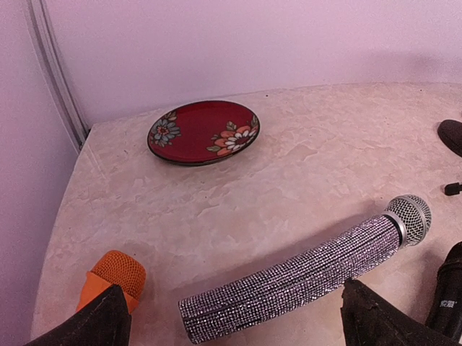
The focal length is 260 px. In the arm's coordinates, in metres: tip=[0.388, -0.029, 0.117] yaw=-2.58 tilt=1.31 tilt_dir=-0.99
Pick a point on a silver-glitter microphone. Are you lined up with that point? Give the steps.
Silver-glitter microphone: at (257, 298)
Going straight down, the gripper lands at: (245, 344)
Error right in the picture ≈ 0.011 m
Error up in the picture ≈ 0.026 m
Picture right, in the arm's axes = (cos(yaw), sin(yaw)) = (cos(-2.58), sin(-2.58)) = (-0.846, -0.533)
Picture up, in the arm's axes = (-sin(yaw), cos(yaw)) = (0.533, -0.846)
Move = error right · picture right + error up · picture up = 0.011 · (-0.846, -0.533) + 0.026 · (0.533, -0.846) = (0.005, -0.028) m
New position = tip + move = (0.388, -0.029) + (0.005, -0.028) = (0.393, -0.057) m
Distance to move = √(0.005² + (-0.028)²) = 0.028 m
Lined up (within 0.02 m)? 0.028 ≥ 0.02, so no
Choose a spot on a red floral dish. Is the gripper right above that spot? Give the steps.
Red floral dish: at (199, 133)
Going straight down, the gripper lands at: (245, 344)
Error right in the picture ≈ -0.053 m
Error up in the picture ≈ 0.274 m
Picture right, in the arm's axes = (cos(yaw), sin(yaw)) = (cos(-2.58), sin(-2.58)) = (-0.846, -0.533)
Picture up, in the arm's axes = (-sin(yaw), cos(yaw)) = (0.533, -0.846)
Move = error right · picture right + error up · picture up = -0.053 · (-0.846, -0.533) + 0.274 · (0.533, -0.846) = (0.191, -0.204) m
New position = tip + move = (0.388, -0.029) + (0.191, -0.204) = (0.579, -0.233) m
Distance to move = √(0.191² + (-0.204)²) = 0.279 m
Lined up (within 0.02 m)? 0.279 ≥ 0.02, so no
